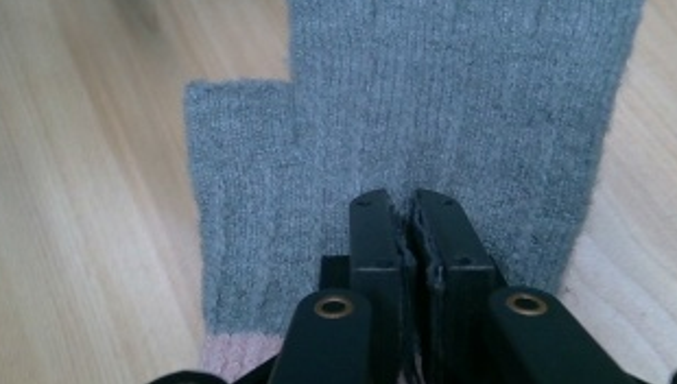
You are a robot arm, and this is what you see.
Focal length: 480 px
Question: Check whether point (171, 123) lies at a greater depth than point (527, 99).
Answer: Yep.

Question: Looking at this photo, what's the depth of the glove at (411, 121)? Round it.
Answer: About 11cm.

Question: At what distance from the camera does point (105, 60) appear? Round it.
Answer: About 24cm.

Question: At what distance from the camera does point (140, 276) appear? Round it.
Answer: About 20cm.

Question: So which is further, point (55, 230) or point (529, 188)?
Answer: Point (55, 230).

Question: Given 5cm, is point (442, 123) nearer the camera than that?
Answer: Nope.

